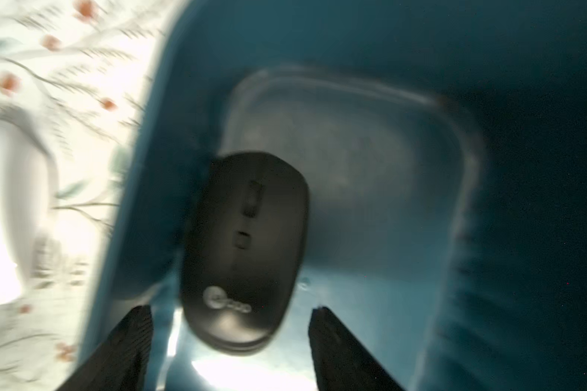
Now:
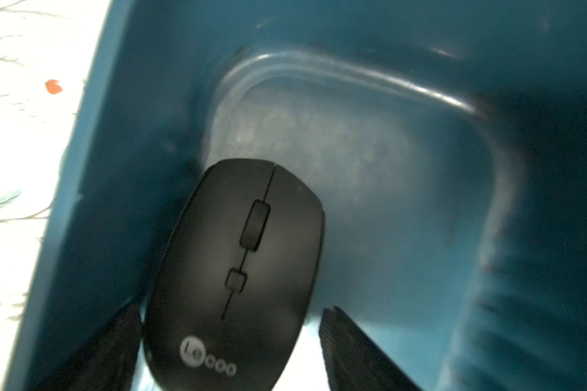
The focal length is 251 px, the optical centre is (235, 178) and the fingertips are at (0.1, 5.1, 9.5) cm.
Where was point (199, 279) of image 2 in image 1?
[215, 242]
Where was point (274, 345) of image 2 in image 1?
[277, 287]
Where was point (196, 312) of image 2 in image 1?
[214, 267]
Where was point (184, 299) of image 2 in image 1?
[205, 258]
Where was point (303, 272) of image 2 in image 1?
[294, 232]
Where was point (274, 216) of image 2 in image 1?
[267, 192]
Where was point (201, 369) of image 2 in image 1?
[223, 310]
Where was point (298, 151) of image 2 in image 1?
[295, 144]
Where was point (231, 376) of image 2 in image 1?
[247, 313]
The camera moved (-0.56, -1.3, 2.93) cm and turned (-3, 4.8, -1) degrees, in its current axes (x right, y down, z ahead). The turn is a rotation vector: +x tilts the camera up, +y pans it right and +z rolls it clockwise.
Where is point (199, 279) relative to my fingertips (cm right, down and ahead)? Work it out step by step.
Match in image 1: (215, 242)
Lens distortion: small
With the camera's turn undone = (215, 242) rotated by (3, -4.8, 1) degrees = (193, 228)
Parallax in y = 228 - 279 = -51 px
Pixels from centre = 228 - 178 = 50 px
Depth = (focal length * move down - pixels from centre * move ahead) / parallax = (251 * (-1.3) - 50 * 2.93) / (-51) = (-326.3 - 146.5) / (-51) = -472.8 / (-51) = 9.3 cm
Right of the camera ≈ -1.3 cm
Down from the camera ≈ 3.5 cm
Offset = (right, down, depth) - fingertips = (-1.3, 3.5, 9.3) - (0.1, 5.1, 9.5) = (-1.4, -1.6, -0.2) cm
Between the fingers? maybe
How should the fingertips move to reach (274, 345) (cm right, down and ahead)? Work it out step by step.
Match in image 1: (277, 287)
Lens distortion: small
With the camera's turn undone = (277, 287) rotated by (3, -4.8, 1) degrees = (253, 271)
Parallax in y = 271 - 345 = -74 px
Pixels from centre = 271 - 178 = 93 px
Depth = (focal length * move down - pixels from centre * move ahead) / parallax = (251 * (-1.3) - 93 * 2.93) / (-74) = (-326.3 - 272.49) / (-74) = -598.79 / (-74) = 8.1 cm
Right of the camera ≈ 1.3 cm
Down from the camera ≈ 5.0 cm
Offset = (right, down, depth) - fingertips = (1.3, 5.0, 8.1) - (0.1, 5.1, 9.5) = (1.2, -0.1, -1.4) cm
Between the fingers? yes
